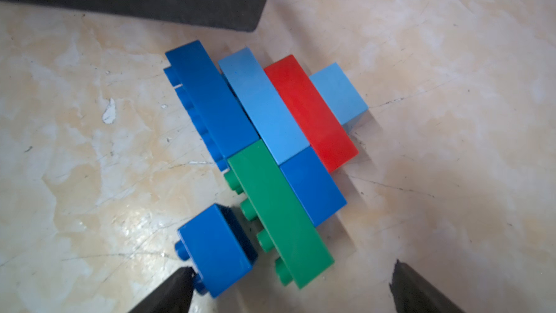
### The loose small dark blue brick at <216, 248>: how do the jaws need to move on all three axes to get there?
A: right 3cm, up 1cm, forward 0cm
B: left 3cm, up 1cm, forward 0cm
B: left 3cm, up 1cm, forward 0cm

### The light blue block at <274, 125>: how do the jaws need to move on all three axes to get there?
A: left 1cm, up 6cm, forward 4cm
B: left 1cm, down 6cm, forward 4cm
A: left 1cm, up 6cm, forward 4cm

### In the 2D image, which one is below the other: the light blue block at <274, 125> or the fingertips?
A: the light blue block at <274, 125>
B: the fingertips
B: the fingertips

